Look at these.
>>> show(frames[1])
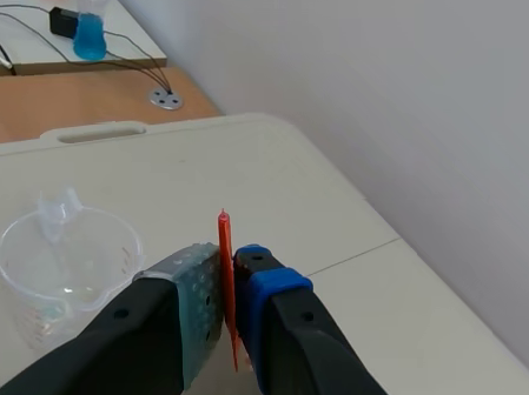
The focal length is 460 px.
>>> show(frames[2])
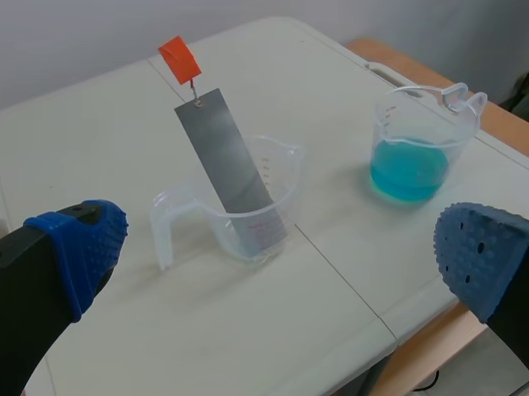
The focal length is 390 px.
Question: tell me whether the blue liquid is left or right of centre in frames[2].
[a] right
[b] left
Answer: a

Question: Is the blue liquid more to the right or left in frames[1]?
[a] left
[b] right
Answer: a

